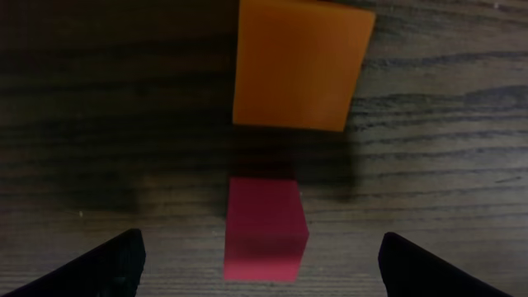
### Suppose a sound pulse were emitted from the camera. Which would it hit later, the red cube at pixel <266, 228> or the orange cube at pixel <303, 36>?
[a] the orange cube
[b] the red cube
b

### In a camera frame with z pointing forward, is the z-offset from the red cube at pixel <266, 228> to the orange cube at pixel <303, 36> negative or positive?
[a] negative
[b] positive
a

